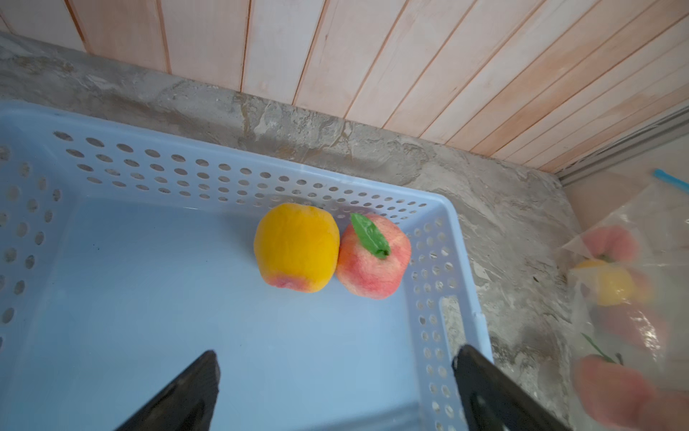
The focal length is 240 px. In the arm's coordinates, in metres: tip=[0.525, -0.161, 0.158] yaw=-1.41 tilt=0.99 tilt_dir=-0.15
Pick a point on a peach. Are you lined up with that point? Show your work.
Peach: pixel (369, 276)
Spot straight below the gripper: (271, 351)
Gap right in the image ~ 0.066 m
Gap up in the image ~ 0.054 m
Image right, in the arm's axes = (cos(yaw), sin(yaw)) = (cos(-1.41), sin(-1.41)) = (0.160, -0.987)
Image up, in the arm's axes = (-sin(yaw), cos(yaw)) = (0.987, 0.160)
Move = gap right * image right + gap up * image up = 0.066 * (0.160, -0.987) + 0.054 * (0.987, 0.160) = (0.064, -0.057) m
Goal = tip + move = (0.525, -0.161) + (0.064, -0.057) = (0.589, -0.218) m
Distance to move = sqrt(0.064**2 + (-0.057)**2) = 0.086 m
Lined up (within 0.02 m)? 0.086 >= 0.02, so no
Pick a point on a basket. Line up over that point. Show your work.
Basket: pixel (132, 284)
Spot straight below the gripper: (271, 351)
Gap right in the image ~ -0.109 m
Gap up in the image ~ 0.044 m
Image right, in the arm's axes = (cos(yaw), sin(yaw)) = (cos(-1.41), sin(-1.41)) = (0.160, -0.987)
Image up, in the arm's axes = (-sin(yaw), cos(yaw)) = (0.987, 0.160)
Move = gap right * image right + gap up * image up = -0.109 * (0.160, -0.987) + 0.044 * (0.987, 0.160) = (0.026, 0.115) m
Goal = tip + move = (0.525, -0.161) + (0.026, 0.115) = (0.551, -0.046) m
Distance to move = sqrt(0.026**2 + 0.115**2) = 0.118 m
Already lined up (within 0.02 m)? 0.118 >= 0.02, so no
